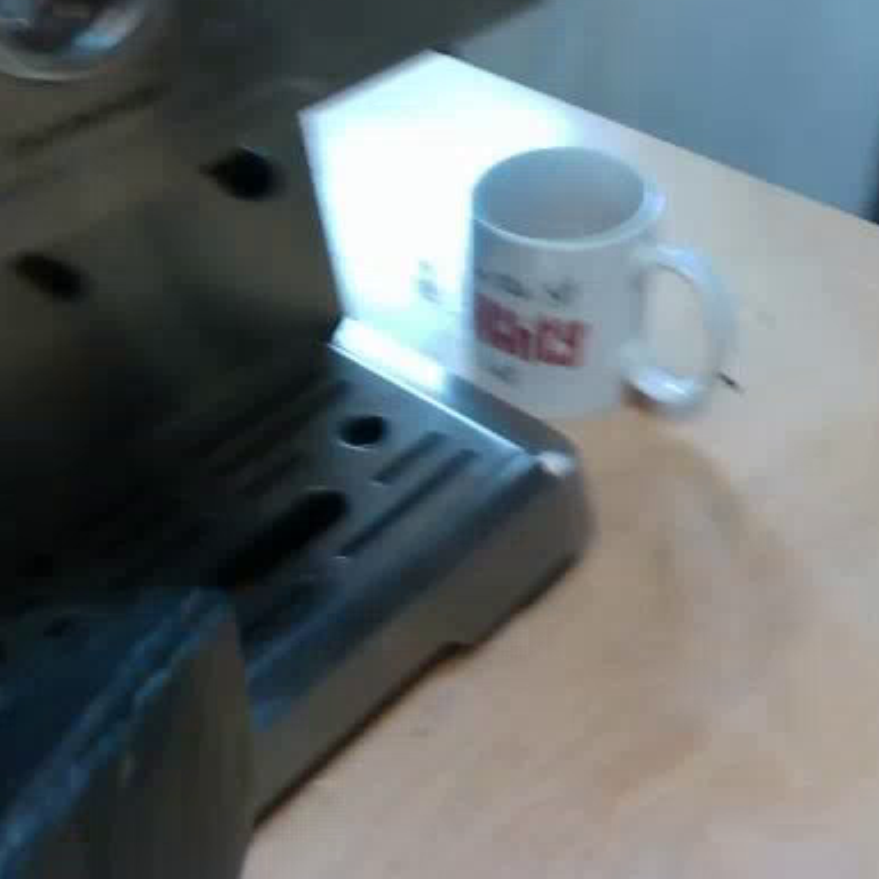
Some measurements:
Input: Suppose the espresso machine seen at (156, 536) moved straight down the image without any sideways drift. Would it end up in the left half of the frame?
[A] no
[B] yes
Output: B
Input: Is the espresso machine seen at (156, 536) most distant from the right or left edge of the photo?
[A] left
[B] right
Output: B
